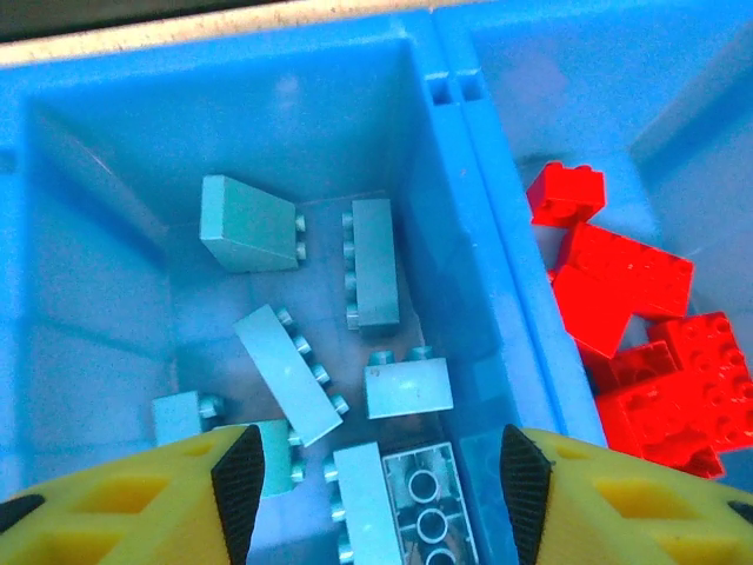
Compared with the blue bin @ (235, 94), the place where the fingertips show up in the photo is lower.
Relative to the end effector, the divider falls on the right.
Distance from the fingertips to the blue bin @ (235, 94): 14.0 centimeters.
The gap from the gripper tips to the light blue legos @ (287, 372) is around 11.5 centimeters.
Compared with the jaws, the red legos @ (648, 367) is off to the right.
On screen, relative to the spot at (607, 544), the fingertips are higher.
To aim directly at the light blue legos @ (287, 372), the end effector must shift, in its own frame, down.
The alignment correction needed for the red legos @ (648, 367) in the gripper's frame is 12.6 centimeters to the right and 6.2 centimeters down.
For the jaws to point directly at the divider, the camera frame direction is up.
